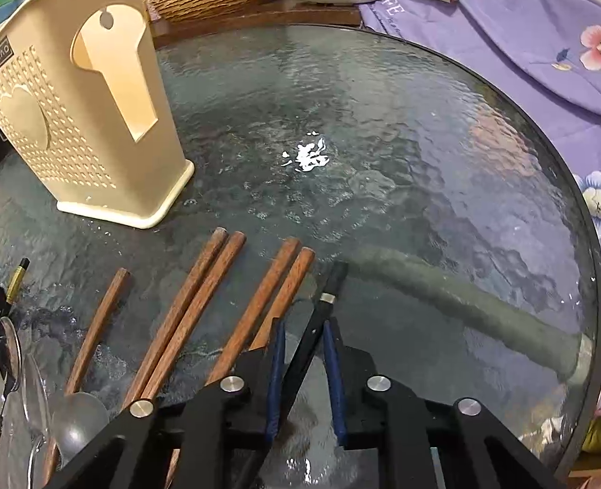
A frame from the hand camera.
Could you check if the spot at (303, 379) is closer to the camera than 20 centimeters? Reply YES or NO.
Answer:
YES.
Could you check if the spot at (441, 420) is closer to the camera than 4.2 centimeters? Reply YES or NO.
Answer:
NO.
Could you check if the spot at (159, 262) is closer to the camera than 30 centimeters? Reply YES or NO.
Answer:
YES.
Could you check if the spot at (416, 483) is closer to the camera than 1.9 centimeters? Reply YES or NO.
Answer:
NO.
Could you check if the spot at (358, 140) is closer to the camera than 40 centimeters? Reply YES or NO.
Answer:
YES.
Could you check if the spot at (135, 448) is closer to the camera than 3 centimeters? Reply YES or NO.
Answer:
NO.
